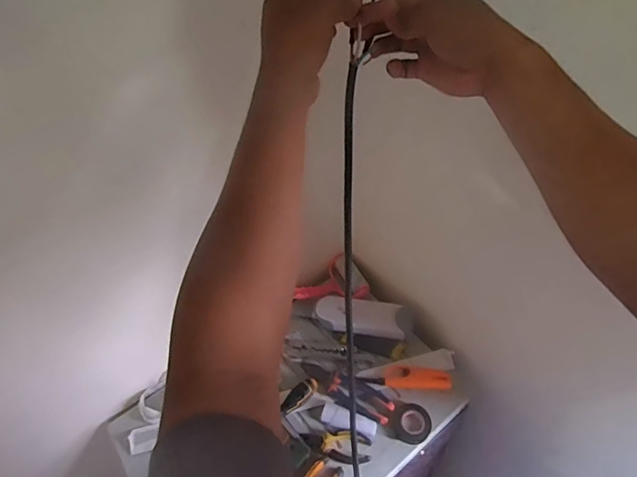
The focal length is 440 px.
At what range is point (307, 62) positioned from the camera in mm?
392

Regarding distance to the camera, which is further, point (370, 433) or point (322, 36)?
point (370, 433)

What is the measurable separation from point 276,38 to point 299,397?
0.65 metres

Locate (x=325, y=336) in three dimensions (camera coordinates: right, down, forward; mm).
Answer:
(15, 210, 948)

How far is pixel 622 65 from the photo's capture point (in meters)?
0.52

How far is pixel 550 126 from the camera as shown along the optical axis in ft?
1.22

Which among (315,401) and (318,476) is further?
(315,401)

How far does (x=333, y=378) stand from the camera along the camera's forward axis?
0.86 metres

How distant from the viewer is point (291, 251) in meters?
0.37

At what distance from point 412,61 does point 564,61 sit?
23.2 cm

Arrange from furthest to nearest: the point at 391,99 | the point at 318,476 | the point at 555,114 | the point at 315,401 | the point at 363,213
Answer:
the point at 363,213 > the point at 391,99 > the point at 315,401 > the point at 318,476 > the point at 555,114

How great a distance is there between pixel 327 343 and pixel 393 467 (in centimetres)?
26.6

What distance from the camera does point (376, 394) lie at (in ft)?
2.76

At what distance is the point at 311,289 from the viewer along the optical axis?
3.332ft

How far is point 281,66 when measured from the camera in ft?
1.27

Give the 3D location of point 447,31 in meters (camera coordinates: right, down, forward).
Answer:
(0.117, -0.188, 0.402)

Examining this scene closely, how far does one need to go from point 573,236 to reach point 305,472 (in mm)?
605

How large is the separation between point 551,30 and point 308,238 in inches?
23.83

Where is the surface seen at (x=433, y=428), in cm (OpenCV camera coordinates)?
(21.3, 35.2, 81.8)

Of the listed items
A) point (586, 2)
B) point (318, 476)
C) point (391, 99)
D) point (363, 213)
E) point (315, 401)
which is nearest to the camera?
point (586, 2)

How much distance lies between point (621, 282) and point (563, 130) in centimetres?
13.4

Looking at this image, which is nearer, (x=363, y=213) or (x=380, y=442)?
(x=380, y=442)

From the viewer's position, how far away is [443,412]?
835 mm
